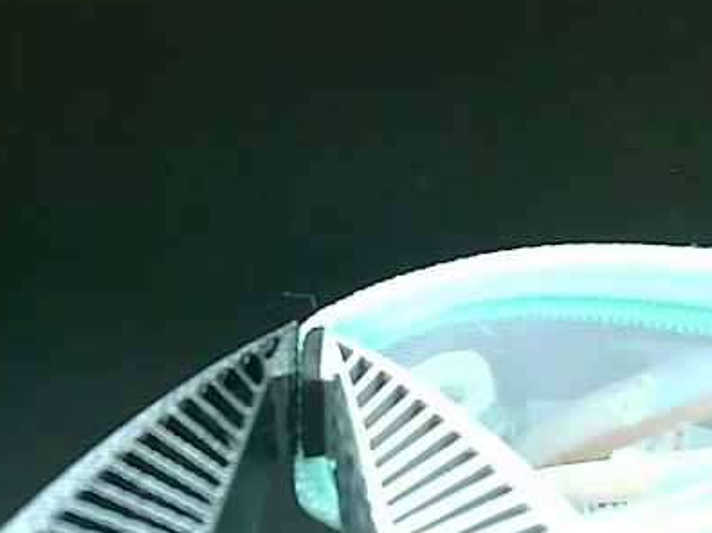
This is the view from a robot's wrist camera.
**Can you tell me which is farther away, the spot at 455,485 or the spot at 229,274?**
The spot at 229,274.

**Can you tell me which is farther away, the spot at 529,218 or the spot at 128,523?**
The spot at 529,218.

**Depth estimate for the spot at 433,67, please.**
259 mm.

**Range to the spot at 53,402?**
267 mm.

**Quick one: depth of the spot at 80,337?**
267 mm.

